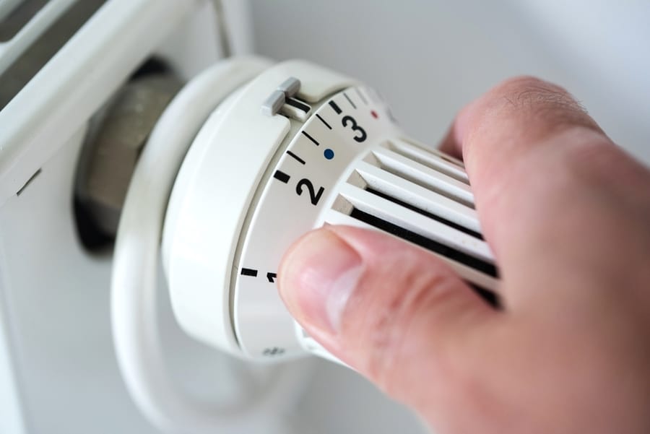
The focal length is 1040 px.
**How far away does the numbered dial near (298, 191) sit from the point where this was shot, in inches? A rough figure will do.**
Approximately 7 in.

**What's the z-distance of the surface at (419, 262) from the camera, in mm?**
Somewhere near 158 mm.

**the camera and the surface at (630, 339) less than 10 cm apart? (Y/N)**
N.

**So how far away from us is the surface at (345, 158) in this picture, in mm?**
Roughly 186 mm.

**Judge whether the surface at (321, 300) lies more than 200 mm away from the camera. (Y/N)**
N.

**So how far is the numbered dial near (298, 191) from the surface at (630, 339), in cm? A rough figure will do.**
6 cm

